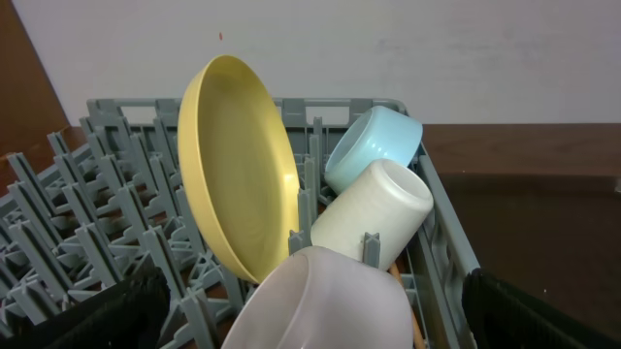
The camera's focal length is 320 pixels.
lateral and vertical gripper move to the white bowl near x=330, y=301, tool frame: right: 0.9 centimetres; down: 3.6 centimetres
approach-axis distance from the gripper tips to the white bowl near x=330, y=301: 2.6 centimetres
